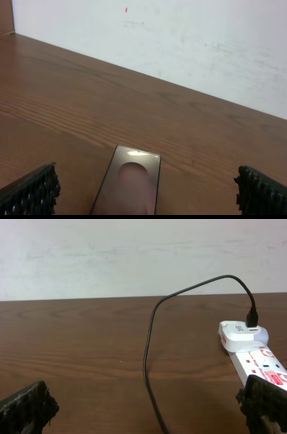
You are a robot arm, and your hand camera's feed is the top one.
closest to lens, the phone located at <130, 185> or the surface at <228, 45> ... phone located at <130, 185>
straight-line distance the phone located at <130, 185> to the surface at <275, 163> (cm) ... 32
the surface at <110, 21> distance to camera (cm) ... 56
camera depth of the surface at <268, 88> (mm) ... 572
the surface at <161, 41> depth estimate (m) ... 0.56
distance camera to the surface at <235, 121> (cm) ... 51
